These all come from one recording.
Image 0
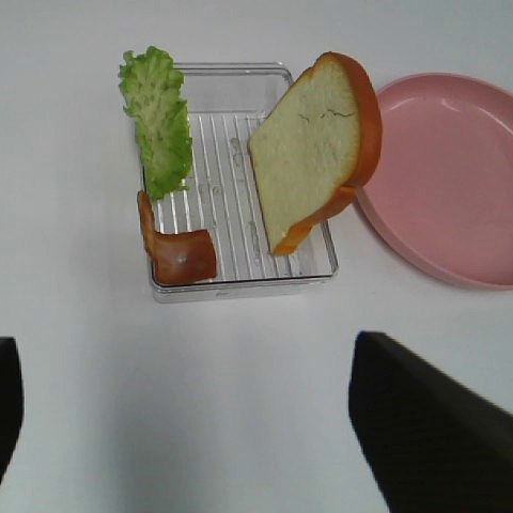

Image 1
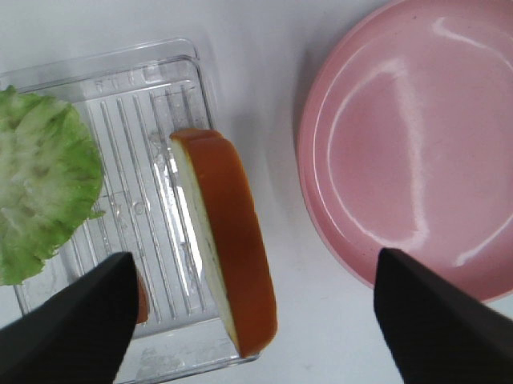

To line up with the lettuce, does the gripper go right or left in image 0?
left
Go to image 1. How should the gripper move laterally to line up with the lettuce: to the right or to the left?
left
